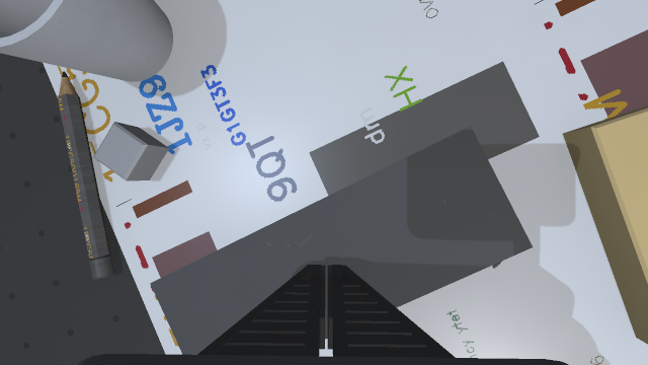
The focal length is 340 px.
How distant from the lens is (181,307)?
137 mm

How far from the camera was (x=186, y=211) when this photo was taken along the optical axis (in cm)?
19.0

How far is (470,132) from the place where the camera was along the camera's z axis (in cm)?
12.4

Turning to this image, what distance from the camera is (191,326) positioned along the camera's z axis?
0.447 ft

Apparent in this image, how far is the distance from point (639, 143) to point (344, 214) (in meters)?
0.13

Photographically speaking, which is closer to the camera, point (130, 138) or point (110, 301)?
point (130, 138)

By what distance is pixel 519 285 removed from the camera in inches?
6.73

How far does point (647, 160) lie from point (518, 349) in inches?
4.09

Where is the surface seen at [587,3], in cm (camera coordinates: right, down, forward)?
(12.9, -8.7, 16.7)

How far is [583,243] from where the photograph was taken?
168 millimetres

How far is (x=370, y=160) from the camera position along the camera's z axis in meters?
0.18

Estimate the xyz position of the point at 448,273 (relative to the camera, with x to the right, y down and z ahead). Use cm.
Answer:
(4.5, 3.3, 12.5)

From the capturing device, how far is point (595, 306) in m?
0.17

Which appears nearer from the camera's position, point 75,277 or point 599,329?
point 599,329

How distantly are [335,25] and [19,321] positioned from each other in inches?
9.87

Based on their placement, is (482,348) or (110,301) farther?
(110,301)

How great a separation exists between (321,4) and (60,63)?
4.88 inches
